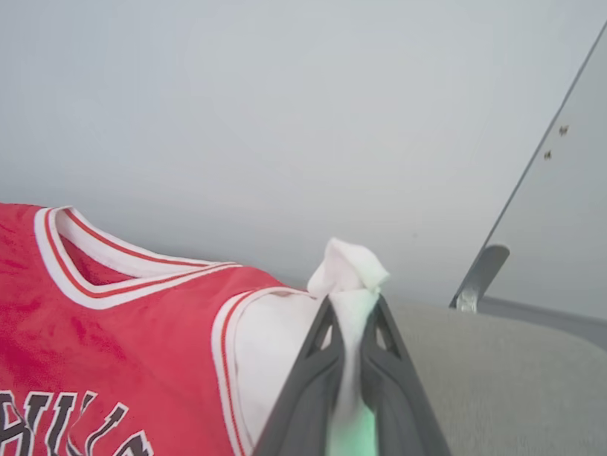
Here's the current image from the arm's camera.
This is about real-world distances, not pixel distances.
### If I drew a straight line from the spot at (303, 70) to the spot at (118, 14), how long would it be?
20.0 cm

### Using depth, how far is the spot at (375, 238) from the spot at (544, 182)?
23.6 cm

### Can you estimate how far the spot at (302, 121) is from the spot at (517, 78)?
23.2 cm

